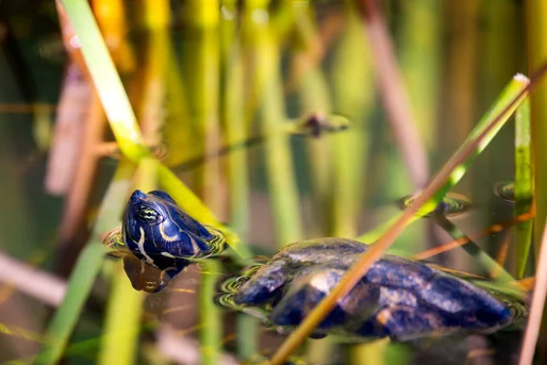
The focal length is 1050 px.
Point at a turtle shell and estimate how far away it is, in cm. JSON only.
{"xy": [370, 298], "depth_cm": 68.3}
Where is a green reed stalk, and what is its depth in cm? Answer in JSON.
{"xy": [408, 215], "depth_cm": 58.6}
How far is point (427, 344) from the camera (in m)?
0.68
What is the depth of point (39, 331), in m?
0.72
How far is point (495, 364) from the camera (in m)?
0.66
